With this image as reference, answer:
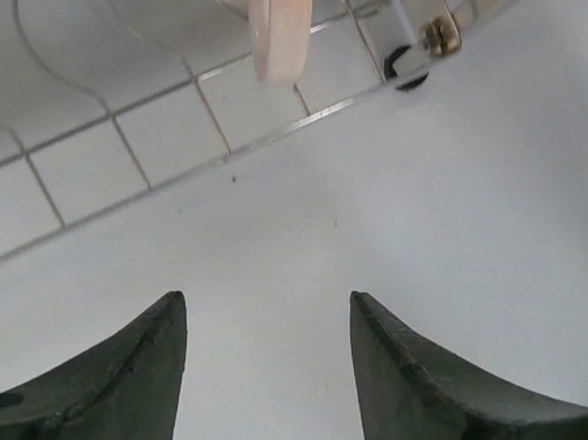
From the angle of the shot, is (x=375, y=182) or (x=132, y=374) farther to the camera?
(x=375, y=182)

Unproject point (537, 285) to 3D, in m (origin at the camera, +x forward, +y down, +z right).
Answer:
(0.298, 0.038, 0.141)

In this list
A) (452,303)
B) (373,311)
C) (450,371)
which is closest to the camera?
(450,371)

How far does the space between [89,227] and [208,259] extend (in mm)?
62

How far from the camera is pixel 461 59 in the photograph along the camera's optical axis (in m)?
0.289

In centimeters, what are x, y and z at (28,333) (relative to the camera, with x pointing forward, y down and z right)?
(24.8, 5.7, -13.4)

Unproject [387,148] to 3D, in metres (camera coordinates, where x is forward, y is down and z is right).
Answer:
(0.282, -0.039, 0.051)

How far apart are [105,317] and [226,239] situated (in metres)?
0.074

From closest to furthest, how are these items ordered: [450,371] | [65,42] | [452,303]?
[450,371]
[65,42]
[452,303]

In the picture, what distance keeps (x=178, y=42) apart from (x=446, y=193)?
16.5cm

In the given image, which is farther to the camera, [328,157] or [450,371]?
[328,157]

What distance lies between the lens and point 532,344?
0.978 feet

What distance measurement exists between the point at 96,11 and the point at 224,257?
0.140 m

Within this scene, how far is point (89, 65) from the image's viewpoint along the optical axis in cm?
25.4

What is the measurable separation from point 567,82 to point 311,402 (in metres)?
0.234

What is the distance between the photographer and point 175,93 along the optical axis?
26.2 centimetres

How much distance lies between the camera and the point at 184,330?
145 millimetres

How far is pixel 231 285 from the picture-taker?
10.50 inches

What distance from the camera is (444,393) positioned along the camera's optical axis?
0.252ft

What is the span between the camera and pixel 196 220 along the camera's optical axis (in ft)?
0.864

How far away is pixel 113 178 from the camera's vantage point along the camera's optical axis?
10.07 inches

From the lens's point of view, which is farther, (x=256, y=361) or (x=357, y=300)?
(x=256, y=361)

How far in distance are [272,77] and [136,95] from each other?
10.5cm
